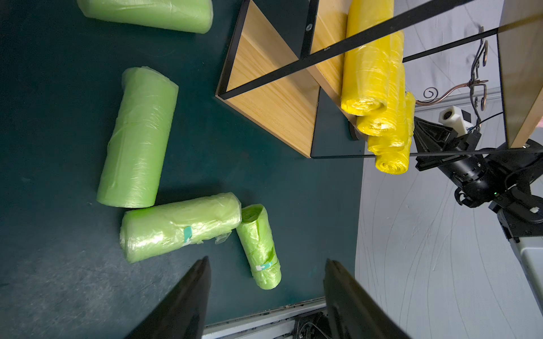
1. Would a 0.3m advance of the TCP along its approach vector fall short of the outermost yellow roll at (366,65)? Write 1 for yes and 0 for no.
0
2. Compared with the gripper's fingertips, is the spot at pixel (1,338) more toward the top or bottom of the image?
bottom
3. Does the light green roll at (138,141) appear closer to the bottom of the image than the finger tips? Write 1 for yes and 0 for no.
0
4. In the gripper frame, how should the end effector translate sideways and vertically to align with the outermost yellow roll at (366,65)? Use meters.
0.109m right, 0.084m up
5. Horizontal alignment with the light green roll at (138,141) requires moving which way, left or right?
left
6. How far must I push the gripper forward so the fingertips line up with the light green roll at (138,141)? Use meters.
roughly 0.124m
